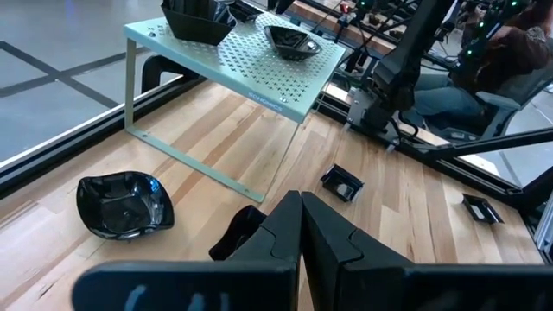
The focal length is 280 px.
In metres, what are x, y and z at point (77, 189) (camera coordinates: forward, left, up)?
(0.287, 0.208, -0.033)

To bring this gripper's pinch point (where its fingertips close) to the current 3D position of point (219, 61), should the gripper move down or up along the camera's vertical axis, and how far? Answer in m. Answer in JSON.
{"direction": "up", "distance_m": 0.129}

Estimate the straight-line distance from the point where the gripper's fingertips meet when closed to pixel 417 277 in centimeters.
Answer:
7.4

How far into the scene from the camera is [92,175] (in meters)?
0.332

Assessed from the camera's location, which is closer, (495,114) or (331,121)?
(331,121)

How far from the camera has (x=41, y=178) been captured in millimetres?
308

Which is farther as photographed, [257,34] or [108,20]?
[108,20]

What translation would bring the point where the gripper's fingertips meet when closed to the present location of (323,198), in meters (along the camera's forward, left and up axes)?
(0.324, -0.060, -0.043)

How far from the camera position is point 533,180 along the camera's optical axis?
576 mm

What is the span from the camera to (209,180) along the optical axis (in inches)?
15.22

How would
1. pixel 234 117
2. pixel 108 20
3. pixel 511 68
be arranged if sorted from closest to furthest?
pixel 234 117
pixel 511 68
pixel 108 20

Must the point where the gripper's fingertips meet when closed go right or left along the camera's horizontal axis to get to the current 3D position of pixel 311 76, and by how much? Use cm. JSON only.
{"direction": "right", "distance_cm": 3.5}

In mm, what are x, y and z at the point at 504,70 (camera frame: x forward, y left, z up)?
(1477, -1205, 467)

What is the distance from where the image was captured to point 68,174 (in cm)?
32.2

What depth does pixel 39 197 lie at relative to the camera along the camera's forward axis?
292 millimetres

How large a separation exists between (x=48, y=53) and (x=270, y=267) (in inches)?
99.11

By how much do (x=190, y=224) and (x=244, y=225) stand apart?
0.065 metres

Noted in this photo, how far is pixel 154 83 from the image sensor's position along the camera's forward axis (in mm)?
503

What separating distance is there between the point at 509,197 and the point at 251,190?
568mm

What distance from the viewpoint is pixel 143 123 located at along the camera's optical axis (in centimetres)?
42.3

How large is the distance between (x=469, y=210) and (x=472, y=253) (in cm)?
11.3

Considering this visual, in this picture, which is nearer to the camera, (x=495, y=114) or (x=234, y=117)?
(x=234, y=117)

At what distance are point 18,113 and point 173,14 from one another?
65.28 inches

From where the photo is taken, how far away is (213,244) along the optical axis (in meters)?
0.320

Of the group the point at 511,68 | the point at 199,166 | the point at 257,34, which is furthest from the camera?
the point at 511,68

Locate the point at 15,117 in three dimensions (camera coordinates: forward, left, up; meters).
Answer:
(1.408, 1.332, 0.208)

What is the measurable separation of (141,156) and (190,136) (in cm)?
8.4
